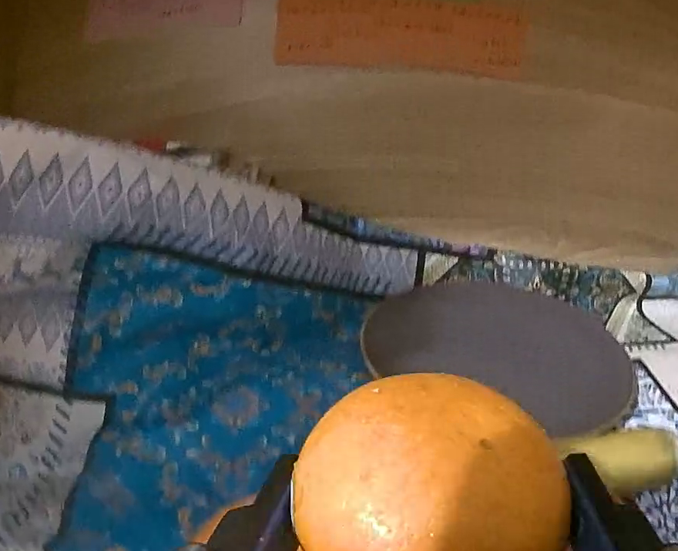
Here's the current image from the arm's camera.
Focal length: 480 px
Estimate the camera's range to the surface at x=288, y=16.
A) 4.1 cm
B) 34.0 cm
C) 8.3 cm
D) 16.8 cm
B)
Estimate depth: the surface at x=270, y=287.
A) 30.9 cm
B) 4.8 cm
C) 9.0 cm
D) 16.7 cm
A)
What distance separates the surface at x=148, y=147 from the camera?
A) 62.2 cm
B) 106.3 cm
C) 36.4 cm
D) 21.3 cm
C)
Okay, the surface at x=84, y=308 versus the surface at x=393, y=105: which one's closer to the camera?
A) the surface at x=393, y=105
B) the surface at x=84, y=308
B)
